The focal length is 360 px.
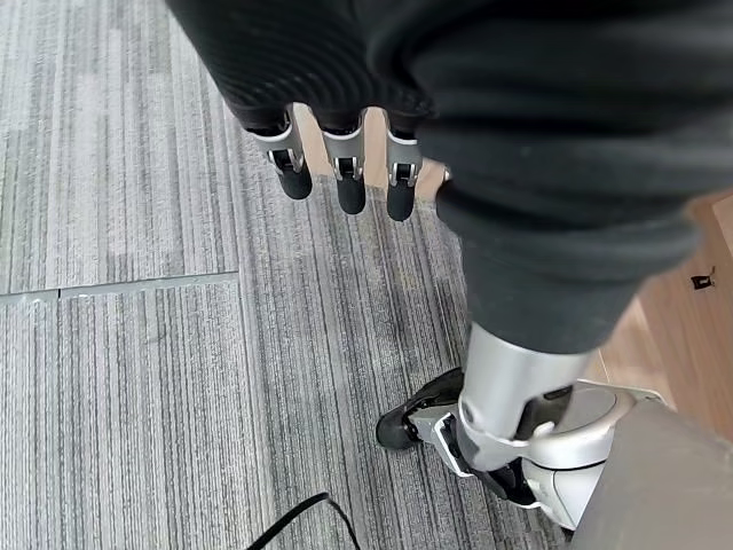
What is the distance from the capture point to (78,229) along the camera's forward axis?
1.726 feet

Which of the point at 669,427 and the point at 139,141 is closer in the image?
the point at 669,427

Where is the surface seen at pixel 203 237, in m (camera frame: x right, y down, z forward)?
(-0.265, -0.090, 0.553)

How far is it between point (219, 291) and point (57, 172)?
1.003ft

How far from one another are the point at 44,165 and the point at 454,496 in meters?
0.794

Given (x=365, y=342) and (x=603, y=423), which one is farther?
(x=365, y=342)

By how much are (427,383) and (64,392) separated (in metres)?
0.506

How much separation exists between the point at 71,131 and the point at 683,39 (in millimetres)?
765

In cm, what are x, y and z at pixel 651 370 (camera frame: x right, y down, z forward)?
(42.2, 11.5, 54.6)

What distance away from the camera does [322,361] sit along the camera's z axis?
1.776ft

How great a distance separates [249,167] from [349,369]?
0.370m

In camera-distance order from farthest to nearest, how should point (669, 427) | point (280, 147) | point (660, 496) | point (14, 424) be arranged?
point (14, 424)
point (669, 427)
point (660, 496)
point (280, 147)

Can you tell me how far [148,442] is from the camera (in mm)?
482

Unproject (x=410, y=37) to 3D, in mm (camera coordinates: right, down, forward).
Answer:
(5, -33, 45)

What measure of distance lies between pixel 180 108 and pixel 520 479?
71.1 centimetres

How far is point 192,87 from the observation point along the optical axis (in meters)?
0.609

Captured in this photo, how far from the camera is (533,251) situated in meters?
0.058

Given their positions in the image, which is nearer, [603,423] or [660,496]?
[660,496]

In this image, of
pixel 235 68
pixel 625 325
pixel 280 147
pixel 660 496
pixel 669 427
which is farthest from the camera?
pixel 625 325

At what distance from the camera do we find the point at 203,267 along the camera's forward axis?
21.36 inches

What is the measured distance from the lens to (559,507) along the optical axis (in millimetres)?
251

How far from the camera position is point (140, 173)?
1.838ft

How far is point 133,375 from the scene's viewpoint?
496mm
